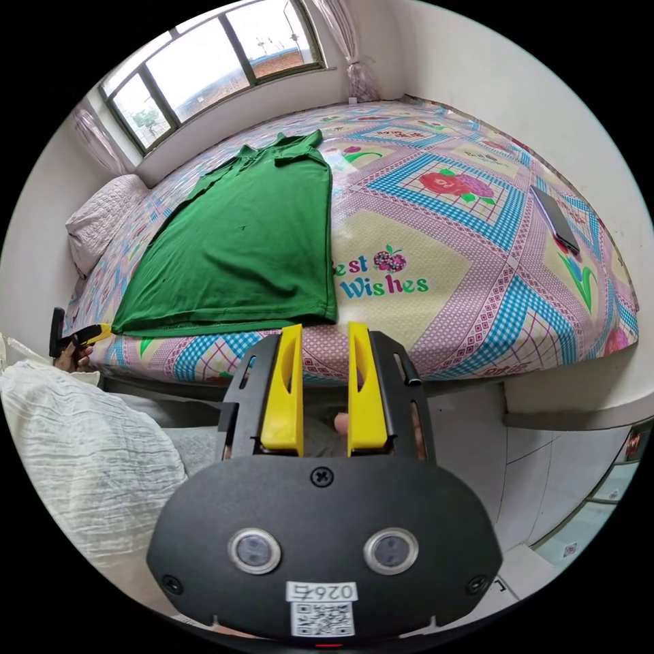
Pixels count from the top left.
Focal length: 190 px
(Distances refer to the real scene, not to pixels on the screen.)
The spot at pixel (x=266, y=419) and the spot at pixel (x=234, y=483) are 1 inch apart.
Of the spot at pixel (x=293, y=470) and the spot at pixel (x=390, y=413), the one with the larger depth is the spot at pixel (x=390, y=413).
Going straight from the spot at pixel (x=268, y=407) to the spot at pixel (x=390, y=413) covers 2 inches.
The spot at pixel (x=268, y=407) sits 3 inches from the camera.
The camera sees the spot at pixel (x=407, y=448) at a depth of 2 inches.
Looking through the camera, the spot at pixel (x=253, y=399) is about 3 inches away.
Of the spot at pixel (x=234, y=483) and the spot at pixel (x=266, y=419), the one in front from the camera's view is the spot at pixel (x=234, y=483).
